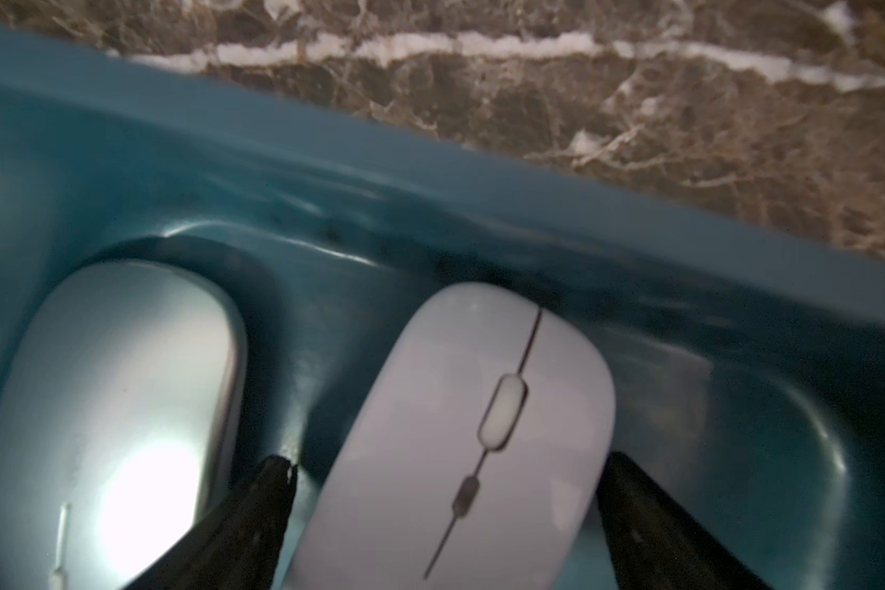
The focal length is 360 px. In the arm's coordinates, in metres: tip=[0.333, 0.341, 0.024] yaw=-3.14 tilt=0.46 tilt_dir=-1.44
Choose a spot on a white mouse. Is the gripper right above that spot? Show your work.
White mouse: at (464, 438)
Going straight down, the gripper lands at: (442, 476)
Offset right in the image ≈ 0.005 m
Offset up in the image ≈ 0.019 m
Image right, in the arm's axes = (cos(yaw), sin(yaw)) = (cos(-3.14), sin(-3.14)) = (-1.000, -0.002)
Image up, in the arm's axes = (-sin(yaw), cos(yaw)) = (0.002, -1.000)
Move = offset right * image right + offset up * image up = 0.005 * (-1.000, -0.002) + 0.019 * (0.002, -1.000) = (-0.005, -0.019) m
New position = tip + move = (0.333, 0.341) + (-0.005, -0.019) = (0.328, 0.322) m
Length of the move = sqrt((-0.005)^2 + (-0.019)^2) = 0.01965 m
Lined up (within 0.02 m)? 0.01965 < 0.02, so yes
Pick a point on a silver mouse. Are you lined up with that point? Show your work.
Silver mouse: at (112, 422)
Going straight down, the gripper lands at: (442, 476)
Offset right in the image ≈ -0.079 m
Offset up in the image ≈ 0.016 m
Image right, in the arm's axes = (cos(yaw), sin(yaw)) = (cos(-3.14), sin(-3.14)) = (-1.000, -0.002)
Image up, in the arm's axes = (-sin(yaw), cos(yaw)) = (0.002, -1.000)
Move = offset right * image right + offset up * image up = -0.079 * (-1.000, -0.002) + 0.016 * (0.002, -1.000) = (0.079, -0.016) m
New position = tip + move = (0.333, 0.341) + (0.079, -0.016) = (0.412, 0.325) m
Length of the move = sqrt(0.079^2 + (-0.016)^2) = 0.081 m
Lined up (within 0.02 m)? 0.081 >= 0.02, so no
